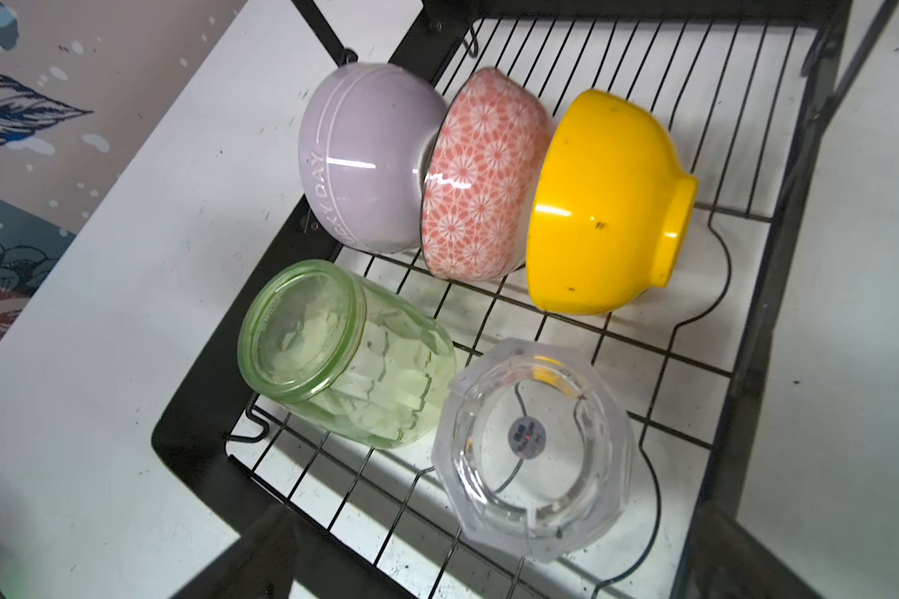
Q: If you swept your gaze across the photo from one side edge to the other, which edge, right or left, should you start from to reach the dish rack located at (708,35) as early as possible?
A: right
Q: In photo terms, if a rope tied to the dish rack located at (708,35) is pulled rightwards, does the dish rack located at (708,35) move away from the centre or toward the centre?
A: away from the centre
